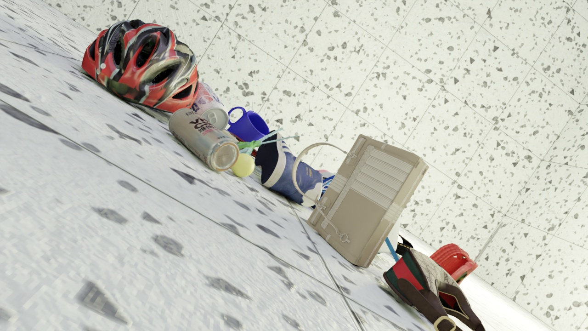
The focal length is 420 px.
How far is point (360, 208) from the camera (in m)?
0.632
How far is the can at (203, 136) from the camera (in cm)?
65.7
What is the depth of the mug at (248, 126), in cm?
106.7
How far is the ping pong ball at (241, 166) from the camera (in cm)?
70.5
